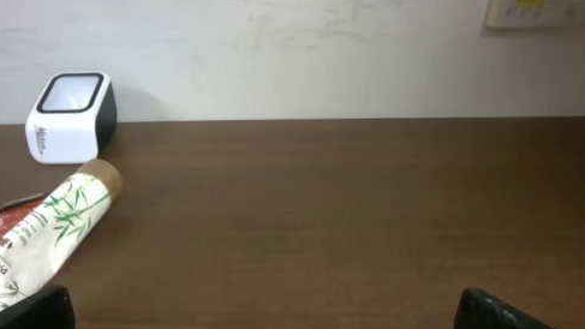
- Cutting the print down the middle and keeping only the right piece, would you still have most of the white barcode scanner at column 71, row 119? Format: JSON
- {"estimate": "no"}
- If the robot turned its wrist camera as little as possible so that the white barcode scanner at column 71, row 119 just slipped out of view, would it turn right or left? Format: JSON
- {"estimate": "right"}
